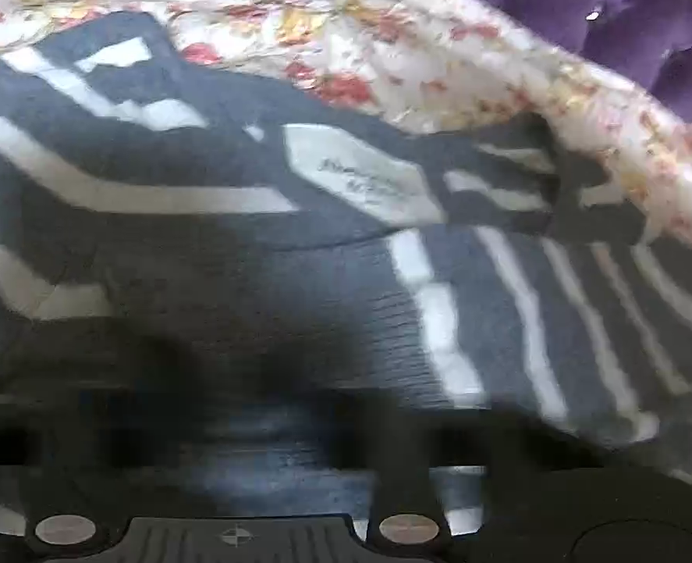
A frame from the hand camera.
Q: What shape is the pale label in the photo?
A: An elongated hexagon.
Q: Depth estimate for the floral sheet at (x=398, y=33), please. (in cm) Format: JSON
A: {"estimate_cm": 36.2}
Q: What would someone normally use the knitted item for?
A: It is normally worn as clothing to keep warm.
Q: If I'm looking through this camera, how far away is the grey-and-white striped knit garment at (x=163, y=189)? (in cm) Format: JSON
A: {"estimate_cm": 19.3}
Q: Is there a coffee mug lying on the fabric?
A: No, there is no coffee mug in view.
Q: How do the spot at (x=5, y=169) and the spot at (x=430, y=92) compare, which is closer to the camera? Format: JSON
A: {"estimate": "spot at (x=5, y=169)"}
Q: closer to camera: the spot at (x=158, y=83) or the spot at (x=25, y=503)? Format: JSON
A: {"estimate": "spot at (x=25, y=503)"}
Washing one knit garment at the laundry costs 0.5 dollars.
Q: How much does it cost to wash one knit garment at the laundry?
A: It costs 0.5 dollars.
